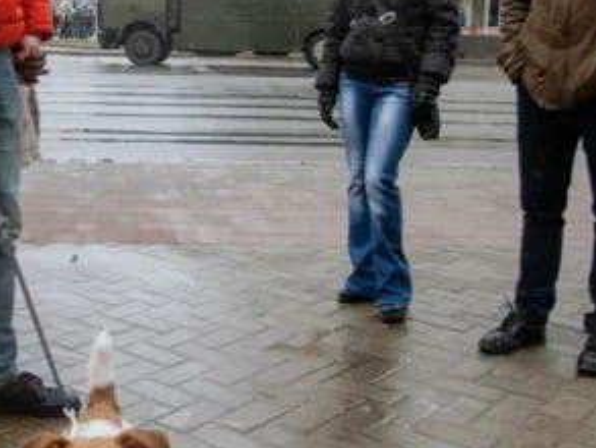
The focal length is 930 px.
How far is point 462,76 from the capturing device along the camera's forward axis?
24953mm

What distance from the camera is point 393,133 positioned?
14.8 ft

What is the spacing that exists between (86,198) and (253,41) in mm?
18911

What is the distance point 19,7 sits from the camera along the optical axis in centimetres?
293

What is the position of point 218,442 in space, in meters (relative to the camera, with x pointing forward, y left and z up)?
(3.10, 0.27, -0.70)

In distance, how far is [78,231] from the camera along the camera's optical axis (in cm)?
573

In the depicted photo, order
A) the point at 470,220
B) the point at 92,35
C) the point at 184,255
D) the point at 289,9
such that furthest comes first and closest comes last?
the point at 92,35
the point at 289,9
the point at 470,220
the point at 184,255

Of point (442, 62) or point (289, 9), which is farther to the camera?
point (289, 9)

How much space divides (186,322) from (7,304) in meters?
1.20

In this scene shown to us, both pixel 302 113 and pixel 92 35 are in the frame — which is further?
pixel 92 35

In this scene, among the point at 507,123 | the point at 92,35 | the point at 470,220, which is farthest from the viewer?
the point at 92,35

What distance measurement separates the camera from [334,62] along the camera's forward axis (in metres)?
4.75

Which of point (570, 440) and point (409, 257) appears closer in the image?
point (570, 440)

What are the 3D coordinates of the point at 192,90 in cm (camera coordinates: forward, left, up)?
(1690, 192, 242)

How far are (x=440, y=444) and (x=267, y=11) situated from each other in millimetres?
22654

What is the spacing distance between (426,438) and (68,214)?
3.56m

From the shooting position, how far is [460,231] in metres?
6.48

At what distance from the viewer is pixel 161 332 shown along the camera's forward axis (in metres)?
4.06

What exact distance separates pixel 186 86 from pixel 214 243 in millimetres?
12521

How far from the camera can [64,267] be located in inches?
193

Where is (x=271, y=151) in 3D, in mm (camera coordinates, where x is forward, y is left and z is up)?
(10093, 296, 773)

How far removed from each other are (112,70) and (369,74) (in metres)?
18.1

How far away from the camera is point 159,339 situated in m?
3.99
